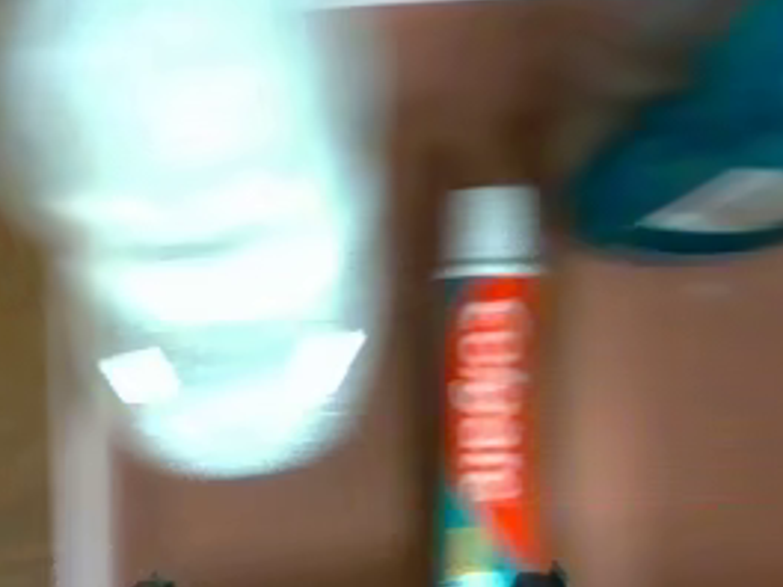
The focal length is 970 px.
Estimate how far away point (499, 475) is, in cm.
24.6
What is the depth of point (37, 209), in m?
0.260
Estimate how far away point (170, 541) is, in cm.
24.5
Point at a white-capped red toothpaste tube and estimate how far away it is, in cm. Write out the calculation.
Location: (490, 541)
Edges: (436, 482), (536, 485)
Apparent size = √((536 − 436)² + (485 − 482)²) = 100 px
True size ≈ 2.6 cm
Distance from the camera = focal length × true size ÷ apparent size = 970 × 2.6 ÷ 100 = 25.2 cm
